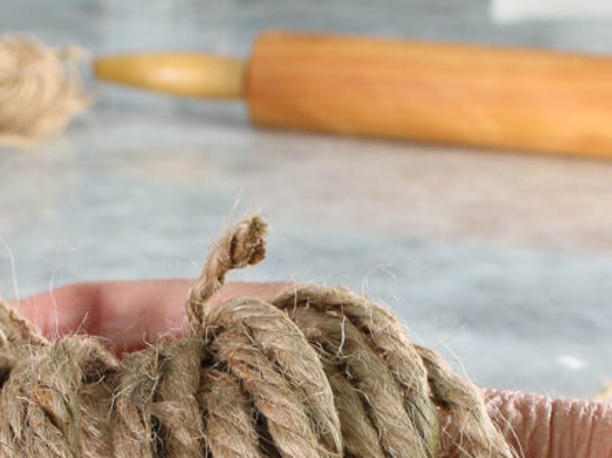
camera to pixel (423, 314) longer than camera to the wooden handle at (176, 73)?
no
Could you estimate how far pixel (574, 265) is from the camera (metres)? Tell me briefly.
The distance from the camera to pixel (574, 265) is 0.874 m.
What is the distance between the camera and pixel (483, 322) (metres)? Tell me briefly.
Relative to the camera, pixel (483, 322) sits at a depth of 0.799 m.
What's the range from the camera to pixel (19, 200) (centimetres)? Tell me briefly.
Along the camera's viewing axis, pixel (19, 200) is 97.6 cm out.
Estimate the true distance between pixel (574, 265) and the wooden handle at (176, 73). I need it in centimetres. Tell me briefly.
From pixel (574, 265) to the wooden handle at (176, 73) it is 38.1 cm.
